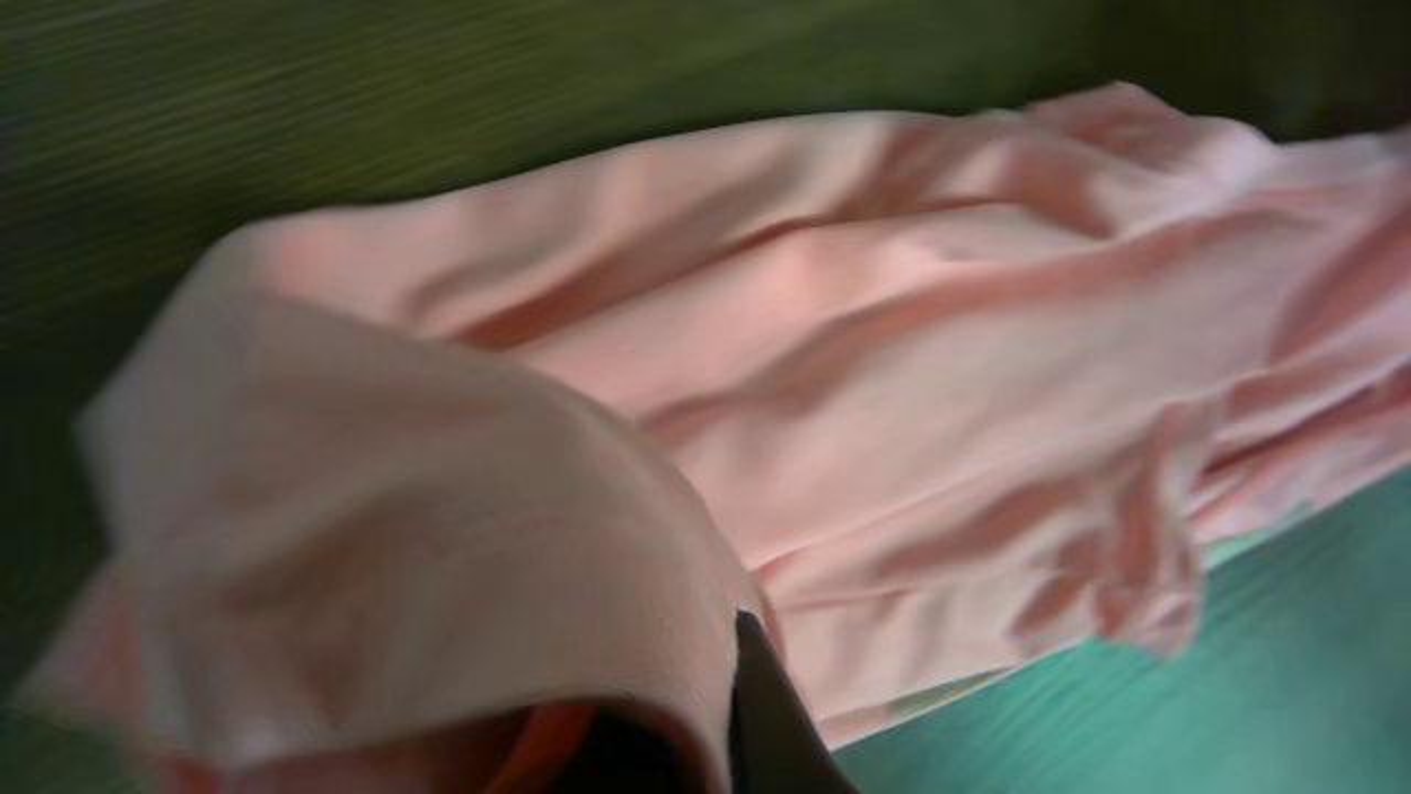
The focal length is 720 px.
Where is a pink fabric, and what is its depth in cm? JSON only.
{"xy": [997, 345], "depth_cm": 19.9}
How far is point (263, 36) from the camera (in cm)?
16.0
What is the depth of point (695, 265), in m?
0.170
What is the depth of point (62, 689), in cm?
15.7
